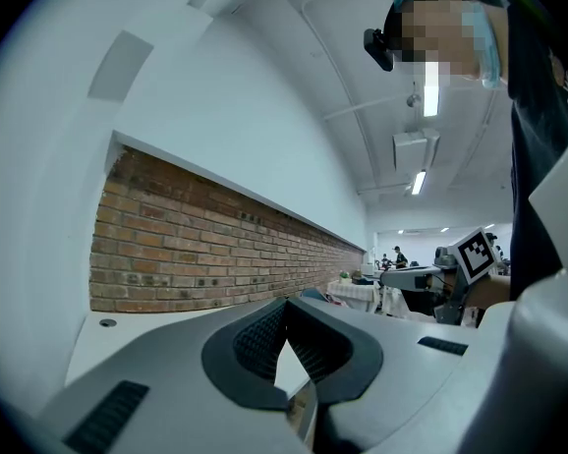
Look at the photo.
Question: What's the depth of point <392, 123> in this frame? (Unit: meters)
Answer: 1.97

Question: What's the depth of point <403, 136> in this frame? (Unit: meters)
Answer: 1.80

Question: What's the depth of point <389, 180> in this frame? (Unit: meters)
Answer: 3.61

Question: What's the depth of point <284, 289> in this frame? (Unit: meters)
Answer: 1.21

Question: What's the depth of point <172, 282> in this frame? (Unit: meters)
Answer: 0.57

